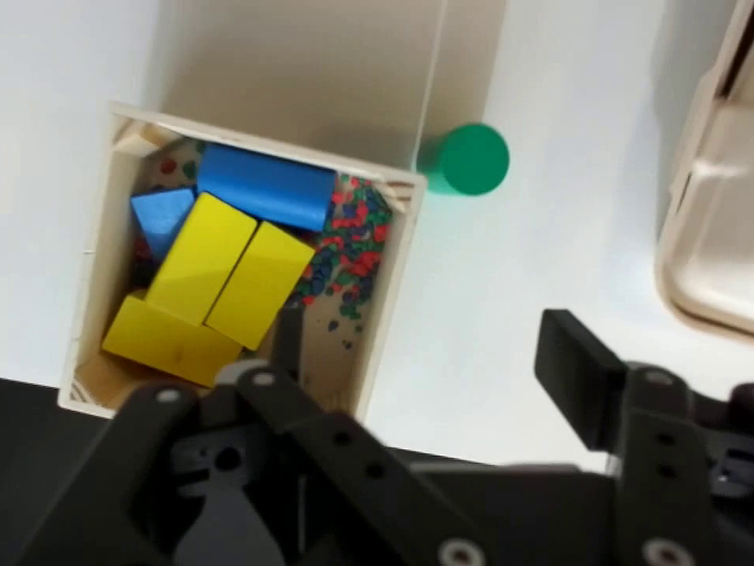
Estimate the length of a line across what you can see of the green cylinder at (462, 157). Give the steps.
Physical size ≈ 3.3 cm
Endpoints: (451, 130), (479, 195)
Size in the image = √((479 − 451)² + (195 − 130)²) = 71 px
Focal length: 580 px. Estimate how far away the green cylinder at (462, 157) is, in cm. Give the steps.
Depth = focal length × physical size / size in the image = 580 × 3.3 / 71 = 27.0 cm
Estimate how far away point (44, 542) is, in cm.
7.9
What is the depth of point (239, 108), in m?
0.29
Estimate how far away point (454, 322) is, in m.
0.31
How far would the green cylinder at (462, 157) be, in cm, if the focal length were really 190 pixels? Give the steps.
Depth = focal length × physical size / size in the image = 190 × 3.3 / 71 = 8.8 cm
